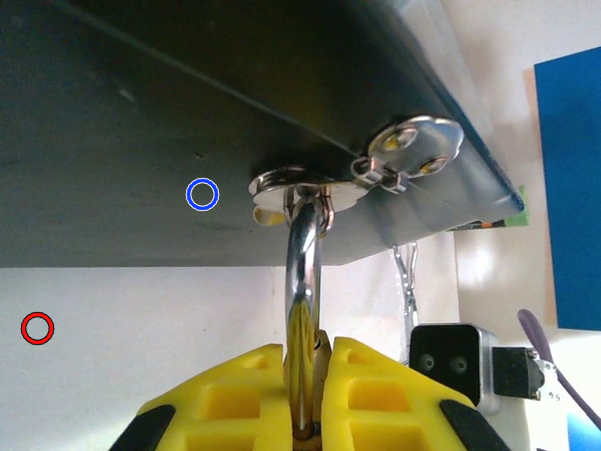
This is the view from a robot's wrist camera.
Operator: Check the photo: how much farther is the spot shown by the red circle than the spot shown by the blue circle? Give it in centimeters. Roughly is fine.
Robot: About 3cm further away.
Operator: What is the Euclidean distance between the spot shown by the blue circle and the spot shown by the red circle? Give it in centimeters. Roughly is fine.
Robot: It comes to 8cm.
